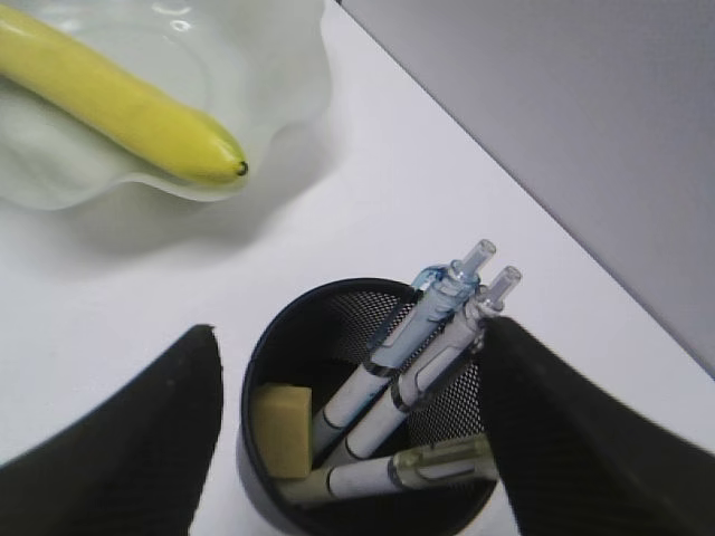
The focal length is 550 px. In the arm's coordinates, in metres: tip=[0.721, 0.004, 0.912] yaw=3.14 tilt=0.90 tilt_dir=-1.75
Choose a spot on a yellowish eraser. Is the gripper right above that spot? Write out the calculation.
Yellowish eraser: pixel (282, 428)
Where the gripper would land: (304, 418)
Error right in the image ≈ -0.007 m
Error up in the image ≈ -0.003 m
Image right, in the arm's axes = (cos(yaw), sin(yaw)) = (cos(3.14), sin(3.14)) = (-1.000, 0.002)
Image up, in the arm's axes = (-sin(yaw), cos(yaw)) = (-0.002, -1.000)
Move = error right * image right + error up * image up = -0.007 * (-1.000, 0.002) + (-0.003) * (-0.002, -1.000) = (0.007, 0.003) m
Goal = tip + move = (0.721, 0.004) + (0.007, 0.003) = (0.728, 0.007) m
Distance to move = sqrt(0.007^2 + 0.003^2) = 0.008 m
Lined up (within 0.02 m)? 0.008 < 0.02, so yes
